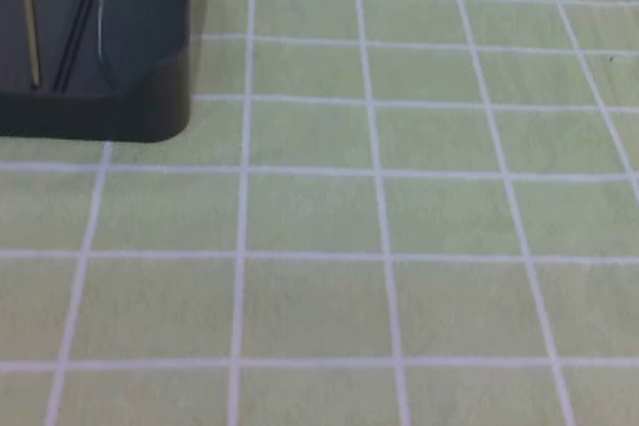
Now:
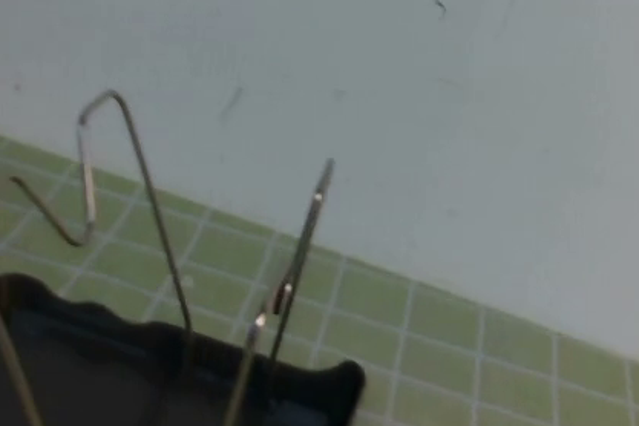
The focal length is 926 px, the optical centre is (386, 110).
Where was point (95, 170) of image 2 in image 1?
out of view
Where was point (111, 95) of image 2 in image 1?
out of view
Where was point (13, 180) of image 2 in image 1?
out of view
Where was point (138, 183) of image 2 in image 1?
out of view
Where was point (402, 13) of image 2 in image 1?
out of view
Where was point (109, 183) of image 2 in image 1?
out of view
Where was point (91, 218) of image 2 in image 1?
out of view
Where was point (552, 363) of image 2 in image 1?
out of view
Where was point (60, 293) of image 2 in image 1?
out of view
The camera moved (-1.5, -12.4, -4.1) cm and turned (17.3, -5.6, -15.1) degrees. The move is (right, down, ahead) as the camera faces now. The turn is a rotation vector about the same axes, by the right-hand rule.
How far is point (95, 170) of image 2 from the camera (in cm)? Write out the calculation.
Same point in image 1: out of view, so can't triangulate
Depth by eye: about 64.3 cm
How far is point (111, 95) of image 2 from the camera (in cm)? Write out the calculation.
Same point in image 1: out of view, so can't triangulate
Depth by eye: about 62.5 cm
